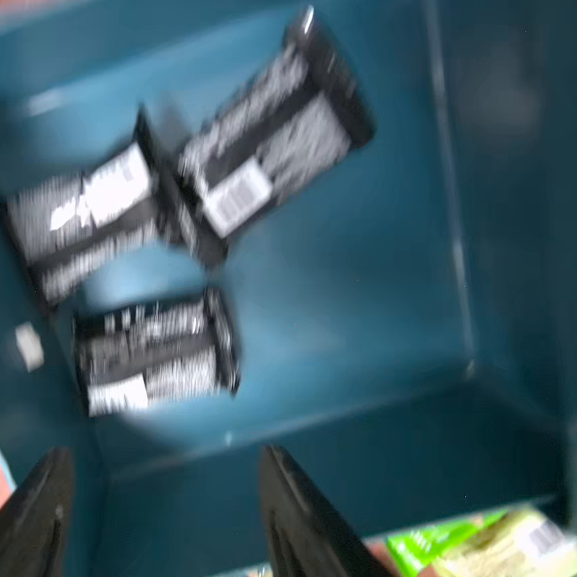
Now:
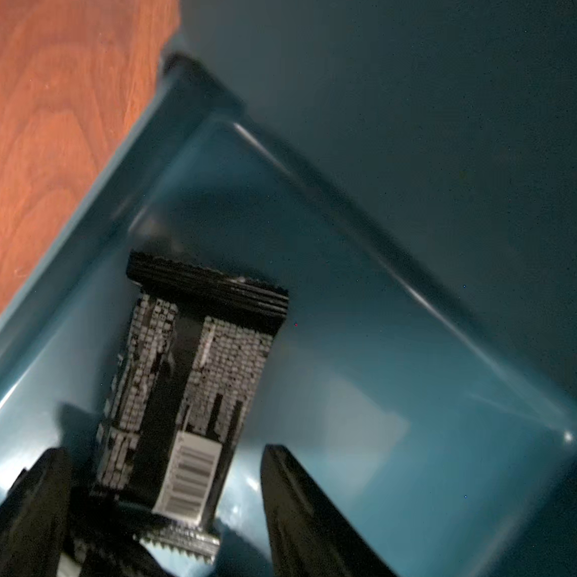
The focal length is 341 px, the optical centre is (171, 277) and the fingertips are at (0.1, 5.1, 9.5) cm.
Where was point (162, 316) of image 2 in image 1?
[294, 70]
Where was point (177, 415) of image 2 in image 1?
[260, 145]
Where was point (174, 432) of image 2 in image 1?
[249, 158]
